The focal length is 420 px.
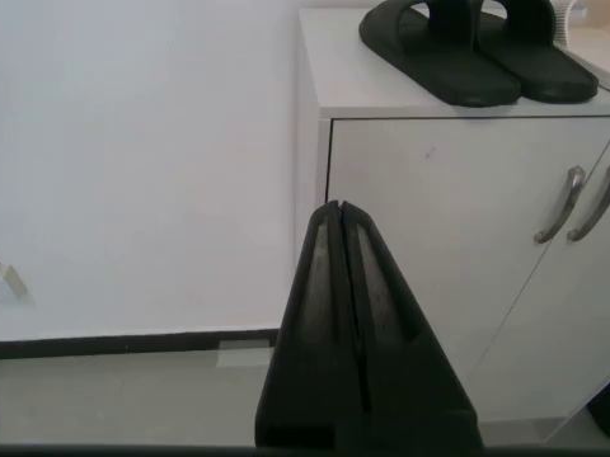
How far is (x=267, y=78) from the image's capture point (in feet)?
1.748

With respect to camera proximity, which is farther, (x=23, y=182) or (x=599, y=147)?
(x=23, y=182)

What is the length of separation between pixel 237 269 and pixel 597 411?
2.617 feet

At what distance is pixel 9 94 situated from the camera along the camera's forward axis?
521 mm

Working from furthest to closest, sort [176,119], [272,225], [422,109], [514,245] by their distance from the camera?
1. [272,225]
2. [176,119]
3. [514,245]
4. [422,109]

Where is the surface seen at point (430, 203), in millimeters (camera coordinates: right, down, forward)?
(105, -21, 348)

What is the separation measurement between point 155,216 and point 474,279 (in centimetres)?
48.5

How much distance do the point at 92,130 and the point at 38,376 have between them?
59.9 cm

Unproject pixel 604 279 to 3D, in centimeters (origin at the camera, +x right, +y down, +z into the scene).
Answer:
(33.2, 5.7, 45.5)

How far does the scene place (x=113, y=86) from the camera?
52.6cm

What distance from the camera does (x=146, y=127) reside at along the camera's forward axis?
1.857ft

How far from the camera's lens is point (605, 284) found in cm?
46.3

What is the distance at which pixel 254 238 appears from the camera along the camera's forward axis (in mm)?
713

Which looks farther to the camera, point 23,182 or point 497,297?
point 23,182

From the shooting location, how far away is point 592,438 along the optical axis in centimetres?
84.1

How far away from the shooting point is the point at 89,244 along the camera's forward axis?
69.6 centimetres

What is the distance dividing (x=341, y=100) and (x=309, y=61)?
7.4 centimetres

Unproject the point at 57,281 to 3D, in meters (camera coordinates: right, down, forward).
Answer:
(-0.448, 0.095, 0.747)

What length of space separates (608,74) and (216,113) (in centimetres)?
42.9

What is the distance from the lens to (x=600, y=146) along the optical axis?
330 millimetres

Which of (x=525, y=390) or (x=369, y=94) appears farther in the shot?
(x=525, y=390)

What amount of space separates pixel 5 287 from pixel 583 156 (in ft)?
2.803

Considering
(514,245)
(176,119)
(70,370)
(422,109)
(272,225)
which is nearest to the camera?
(422,109)
